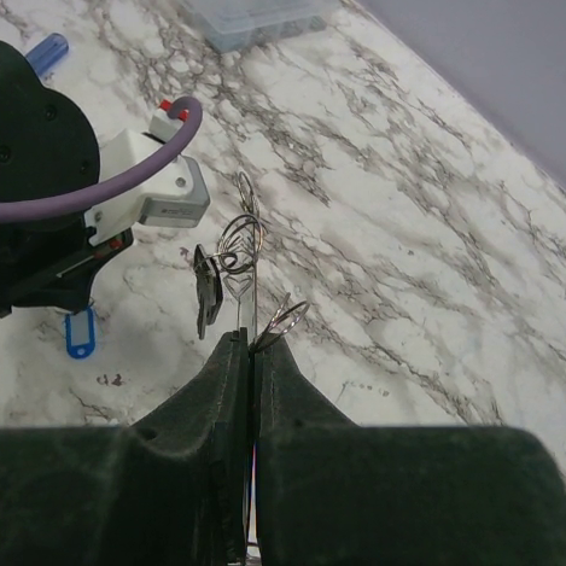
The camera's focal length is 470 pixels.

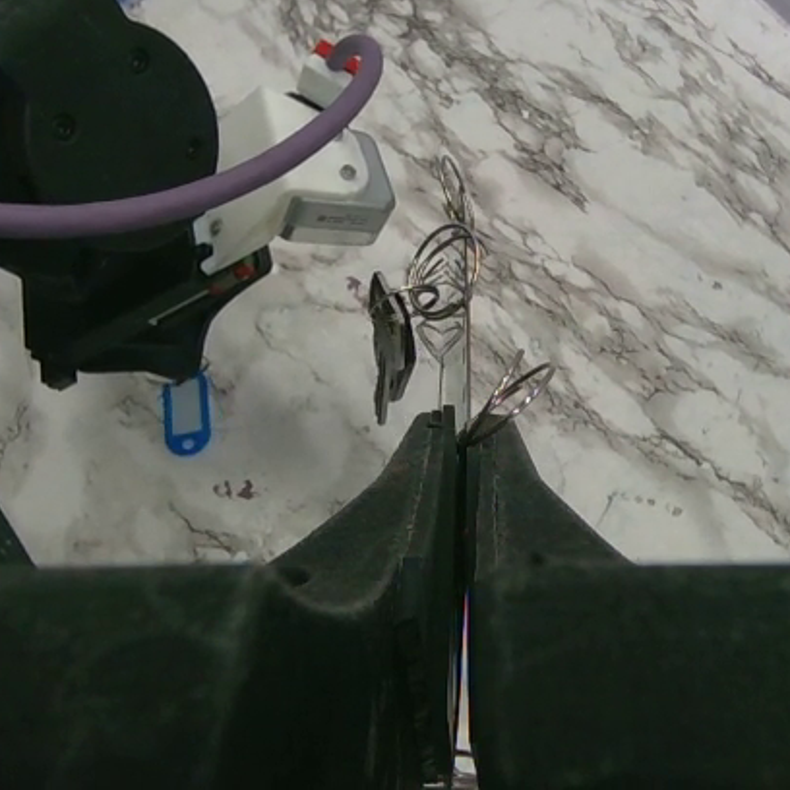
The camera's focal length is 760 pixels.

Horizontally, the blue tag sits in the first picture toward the left.
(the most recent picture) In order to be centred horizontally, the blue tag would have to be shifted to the right.
